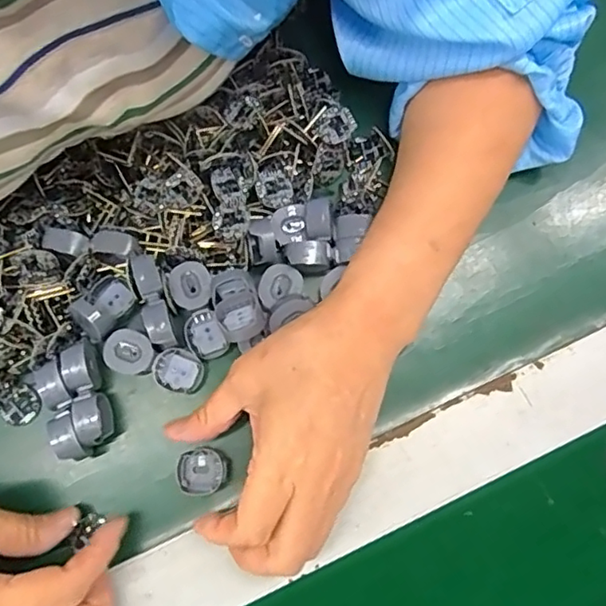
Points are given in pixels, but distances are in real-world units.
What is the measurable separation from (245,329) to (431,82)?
0.562 feet

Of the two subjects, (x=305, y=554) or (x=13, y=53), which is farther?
(x=305, y=554)

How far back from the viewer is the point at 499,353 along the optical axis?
344mm

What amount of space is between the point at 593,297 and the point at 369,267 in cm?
15.2

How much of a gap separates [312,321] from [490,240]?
13.4 centimetres

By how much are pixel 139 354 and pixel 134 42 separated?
0.169 m

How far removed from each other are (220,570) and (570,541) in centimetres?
19.9

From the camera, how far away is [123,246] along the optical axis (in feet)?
1.120

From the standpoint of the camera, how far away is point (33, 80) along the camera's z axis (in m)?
0.265

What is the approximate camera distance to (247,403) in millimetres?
304

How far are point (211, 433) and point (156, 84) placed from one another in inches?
7.46

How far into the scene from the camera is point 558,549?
33.5 centimetres

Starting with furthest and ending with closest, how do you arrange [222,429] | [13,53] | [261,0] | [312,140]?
1. [312,140]
2. [222,429]
3. [261,0]
4. [13,53]

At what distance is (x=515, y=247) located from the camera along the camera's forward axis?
14.11 inches

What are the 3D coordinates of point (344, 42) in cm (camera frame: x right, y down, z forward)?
(2.4, -15.3, 33.4)

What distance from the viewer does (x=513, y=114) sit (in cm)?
31.2

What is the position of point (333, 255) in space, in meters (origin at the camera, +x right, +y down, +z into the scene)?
(0.018, -0.028, 0.341)

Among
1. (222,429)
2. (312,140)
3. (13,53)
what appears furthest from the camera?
(312,140)

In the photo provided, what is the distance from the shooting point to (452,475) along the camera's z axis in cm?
33.6

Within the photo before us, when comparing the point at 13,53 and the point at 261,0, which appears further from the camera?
the point at 261,0

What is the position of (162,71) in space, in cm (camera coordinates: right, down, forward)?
(-7.3, -12.0, 29.4)

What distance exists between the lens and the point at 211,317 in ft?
1.134
